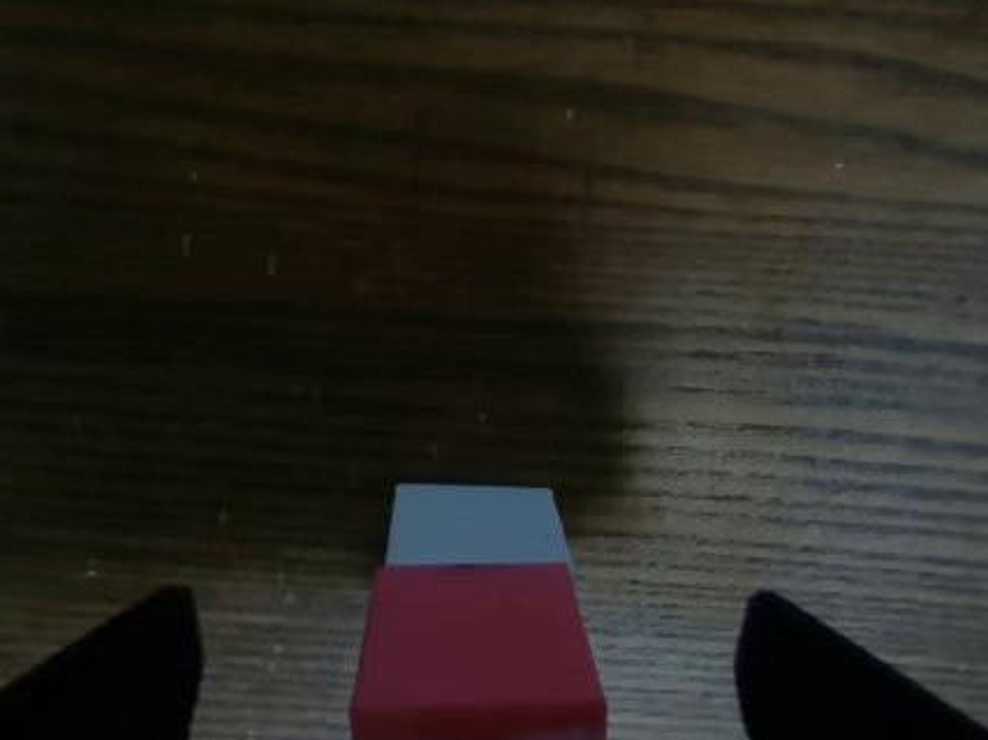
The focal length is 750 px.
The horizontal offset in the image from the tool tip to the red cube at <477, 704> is 0.2 cm right.
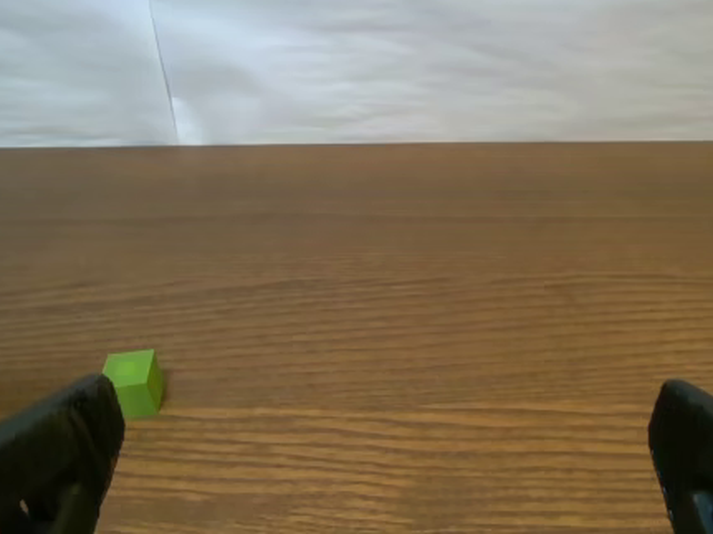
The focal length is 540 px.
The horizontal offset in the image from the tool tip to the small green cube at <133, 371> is 15.0 cm left.
